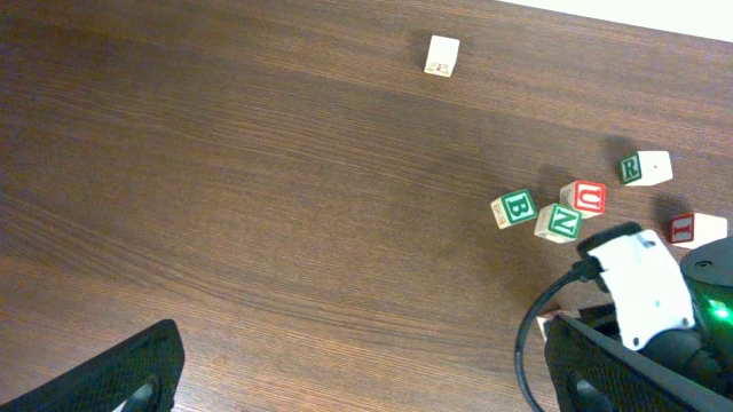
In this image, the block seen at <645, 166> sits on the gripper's right.
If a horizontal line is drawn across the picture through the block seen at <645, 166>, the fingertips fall below it.
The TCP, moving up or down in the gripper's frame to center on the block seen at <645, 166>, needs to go 5.6 cm down.
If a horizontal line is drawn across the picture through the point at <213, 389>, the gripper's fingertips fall above it.
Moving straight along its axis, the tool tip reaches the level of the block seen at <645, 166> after 28.6 cm.
